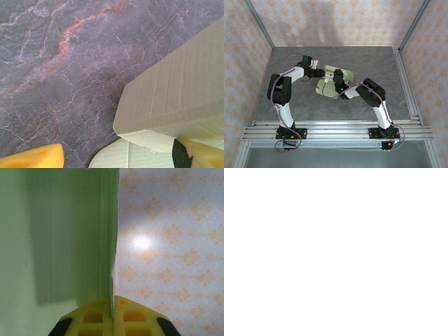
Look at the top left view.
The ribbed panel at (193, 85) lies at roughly 6.8 cm from the camera.
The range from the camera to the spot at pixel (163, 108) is 8.1 cm.
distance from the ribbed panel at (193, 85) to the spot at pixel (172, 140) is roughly 4.4 cm
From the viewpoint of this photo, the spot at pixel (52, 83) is 12.2 cm away.
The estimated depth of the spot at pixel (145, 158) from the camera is 14.7 cm.
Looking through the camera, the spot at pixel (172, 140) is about 9.8 cm away.
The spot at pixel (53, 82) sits 12.3 cm from the camera.
